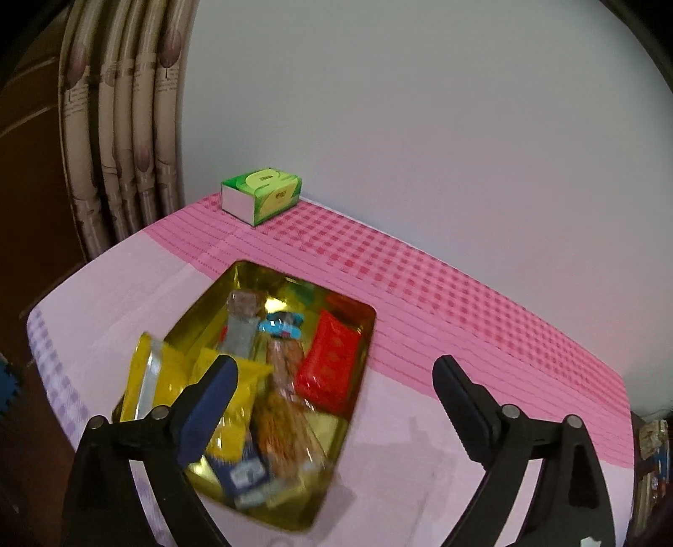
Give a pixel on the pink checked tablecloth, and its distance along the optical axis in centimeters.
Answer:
(420, 295), 39.2 centimeters

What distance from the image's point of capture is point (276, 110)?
1.507ft

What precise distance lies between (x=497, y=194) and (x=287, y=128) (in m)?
0.441

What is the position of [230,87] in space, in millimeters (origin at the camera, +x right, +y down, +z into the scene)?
(-263, -495, 464)

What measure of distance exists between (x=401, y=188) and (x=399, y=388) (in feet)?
1.149

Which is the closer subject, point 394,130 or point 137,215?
point 394,130

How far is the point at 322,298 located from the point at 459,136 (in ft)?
1.140

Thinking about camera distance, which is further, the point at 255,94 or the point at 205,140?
the point at 205,140

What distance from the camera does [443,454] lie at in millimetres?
213

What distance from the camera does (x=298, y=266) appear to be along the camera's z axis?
0.383 meters

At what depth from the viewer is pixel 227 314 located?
0.281 metres

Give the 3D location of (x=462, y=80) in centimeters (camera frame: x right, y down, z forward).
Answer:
(20.5, -33.4, 28.2)

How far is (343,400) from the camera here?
0.229 metres

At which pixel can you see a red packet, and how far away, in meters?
[328,365], 0.243 meters

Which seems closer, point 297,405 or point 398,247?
point 297,405

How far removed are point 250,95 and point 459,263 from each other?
59.7 centimetres

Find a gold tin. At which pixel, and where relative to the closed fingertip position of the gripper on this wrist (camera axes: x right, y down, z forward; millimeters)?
(249,272), offset (-105, -53, 168)

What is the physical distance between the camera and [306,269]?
382 millimetres

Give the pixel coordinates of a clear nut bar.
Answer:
(286, 421)

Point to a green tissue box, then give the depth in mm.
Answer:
(262, 195), 407 mm

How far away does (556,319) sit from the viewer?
0.409 meters

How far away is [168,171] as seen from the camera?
67.2cm
